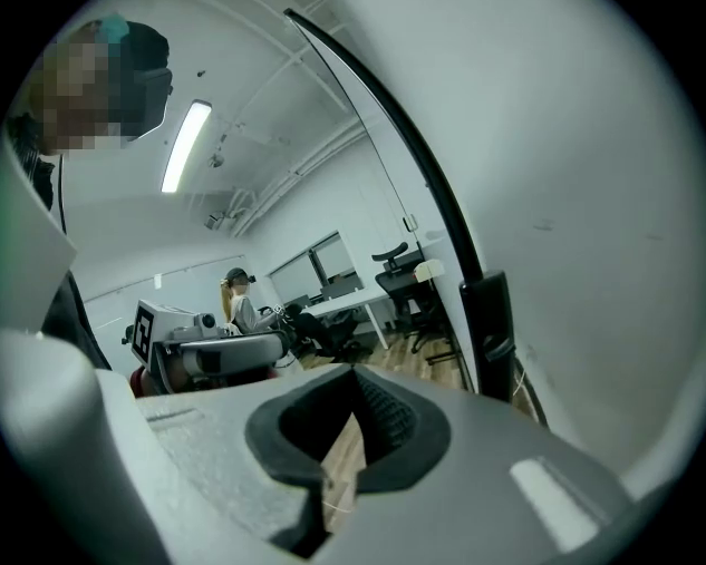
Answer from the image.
The spot at [447, 349] is at a depth of 1.57 meters.
Of the spot at [381, 197] and the spot at [203, 268], the one farther from the camera is the spot at [203, 268].
Relative to the camera, the spot at [356, 282] sits at a depth of 2.81 meters.
Seen from the camera, the spot at [394, 203] lies at a depth of 2.22 meters.
The spot at [209, 210] lies at a distance from the spot at [381, 197] of about 3.50 meters.
The camera's distance to the spot at [398, 328] comes out to 2.53 meters.
Along the camera's viewing axis, the spot at [209, 210] is 2.75 meters out.
